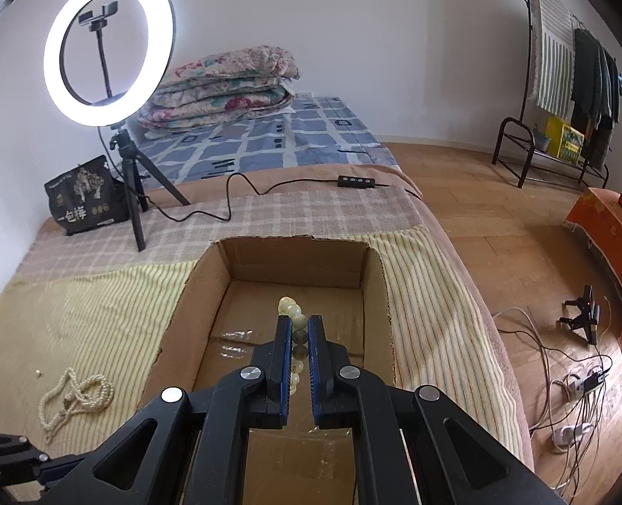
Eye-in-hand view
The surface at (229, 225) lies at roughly 0.381 m from the camera.
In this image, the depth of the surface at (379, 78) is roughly 1.221 m.
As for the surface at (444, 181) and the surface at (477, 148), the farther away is the surface at (477, 148).
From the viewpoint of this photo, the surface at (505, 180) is 1.190 m away.
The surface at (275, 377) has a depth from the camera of 0.076 m.
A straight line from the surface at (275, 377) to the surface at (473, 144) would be 2.026 m long.
